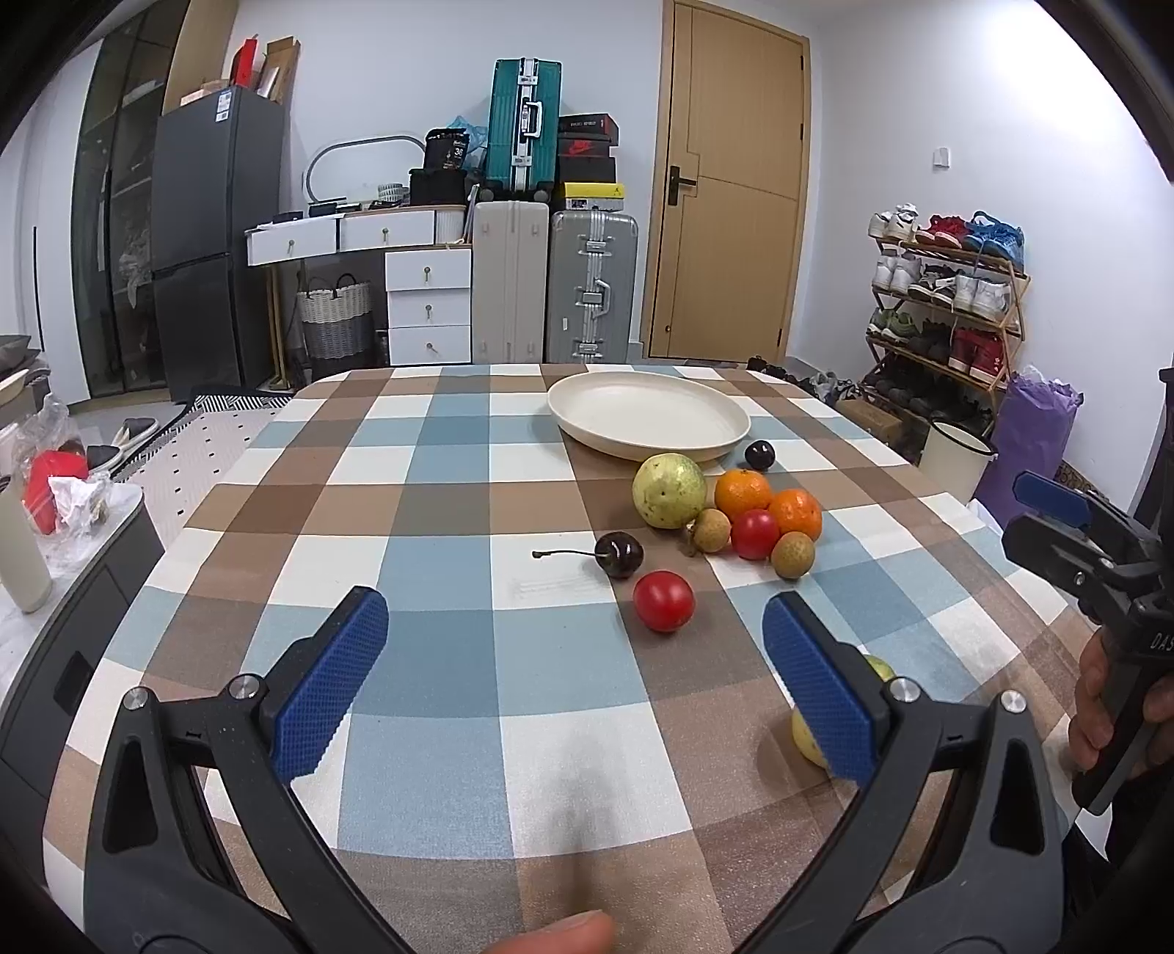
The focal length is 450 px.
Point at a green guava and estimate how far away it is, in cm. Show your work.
Position in the image: (668, 490)
Edge pixels: (669, 453), (669, 530)
Apparent size = 530 - 453 = 77 px
Actual size: about 4.9 cm
Distance from the camera = focal length * actual size / apparent size = 450 * 4.9 / 77 = 28.6 cm
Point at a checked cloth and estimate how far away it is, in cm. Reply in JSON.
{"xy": [441, 514], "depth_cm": 29.8}
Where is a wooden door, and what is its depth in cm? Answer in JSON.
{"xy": [727, 184], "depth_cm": 211.7}
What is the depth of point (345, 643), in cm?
8.2
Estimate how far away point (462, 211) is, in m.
1.582
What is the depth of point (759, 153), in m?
2.037
